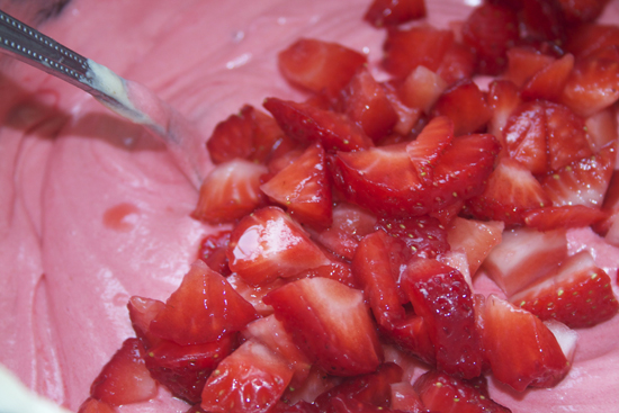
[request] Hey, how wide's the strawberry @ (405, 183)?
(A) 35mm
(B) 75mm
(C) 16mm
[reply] (C) 16mm
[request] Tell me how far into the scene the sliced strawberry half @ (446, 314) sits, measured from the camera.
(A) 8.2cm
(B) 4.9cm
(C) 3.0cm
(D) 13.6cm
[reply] (D) 13.6cm
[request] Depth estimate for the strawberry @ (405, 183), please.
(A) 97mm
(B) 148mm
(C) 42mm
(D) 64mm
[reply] (B) 148mm
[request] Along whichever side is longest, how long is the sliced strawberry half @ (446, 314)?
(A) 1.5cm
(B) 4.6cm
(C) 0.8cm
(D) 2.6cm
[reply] (D) 2.6cm
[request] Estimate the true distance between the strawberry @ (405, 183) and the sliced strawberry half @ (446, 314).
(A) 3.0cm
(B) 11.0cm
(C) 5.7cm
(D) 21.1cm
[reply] (A) 3.0cm
